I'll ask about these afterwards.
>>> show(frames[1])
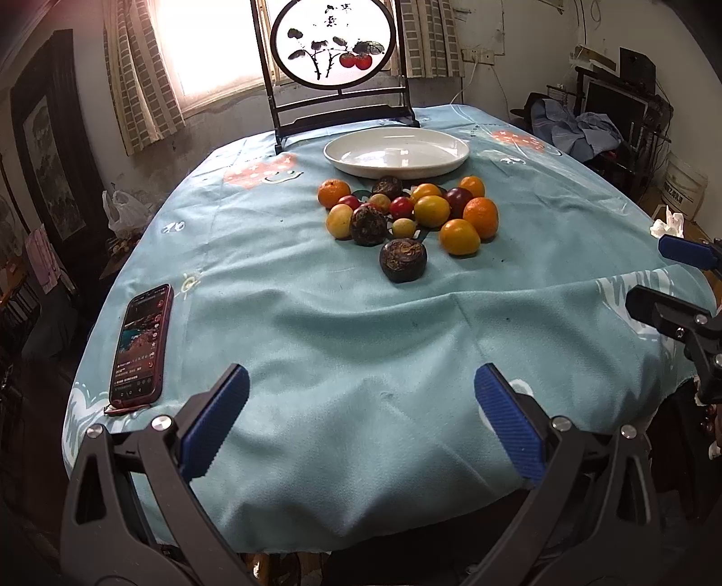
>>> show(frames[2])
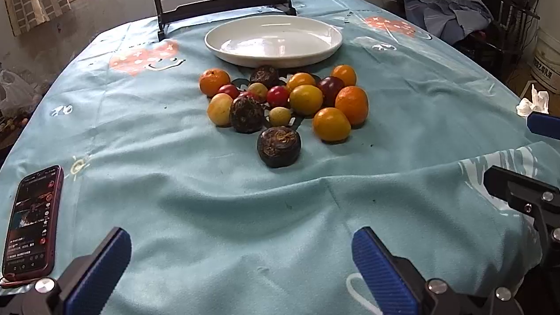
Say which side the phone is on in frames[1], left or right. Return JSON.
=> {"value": "left"}
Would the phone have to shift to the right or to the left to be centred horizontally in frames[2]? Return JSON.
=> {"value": "right"}
